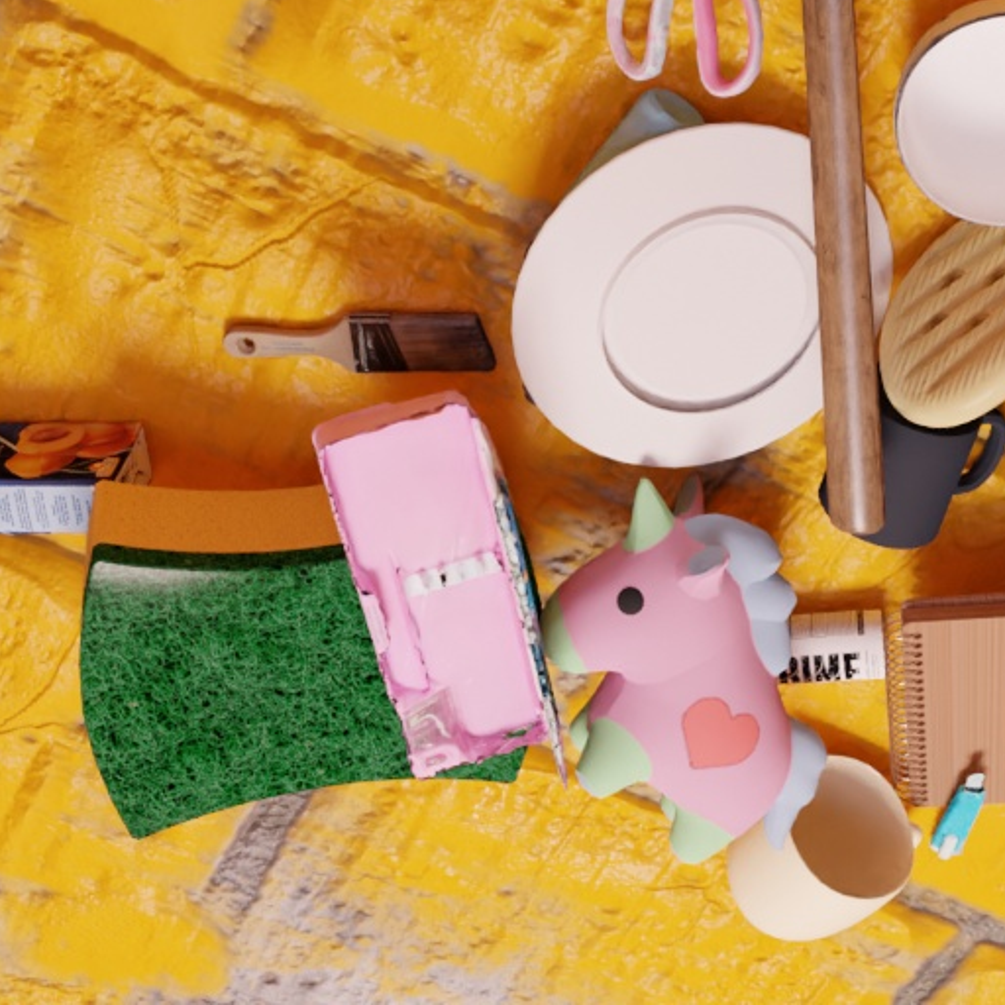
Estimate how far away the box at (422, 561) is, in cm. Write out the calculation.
Endpoints: (392, 403), (499, 756)
Real span ≈ 19.0 cm
Span in the image = √((499 - 392)² + (756 - 403)²) = 369 px
Focal length ≈ 1800 px
Depth = focal length × real span / span in the image = 1800 × 19.0 / 369 = 92.7 cm
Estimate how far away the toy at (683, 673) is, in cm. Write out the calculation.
Endpoints: (643, 480), (717, 853)
Real span ≈ 21.4 cm
Span in the image = √((717 - 643)² + (853 - 480)²) = 380 px
Depth = focal length × real span / span in the image = 1800 × 21.4 / 380 = 101.4 cm
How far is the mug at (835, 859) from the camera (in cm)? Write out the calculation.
Endpoints: (744, 918), (892, 785)
Real span ≈ 12.5 cm
Span in the image = √((892 - 744)² + (918 - 785)²) = 199 px
Depth = focal length × real span / span in the image = 1800 × 12.5 / 199 = 113.1 cm
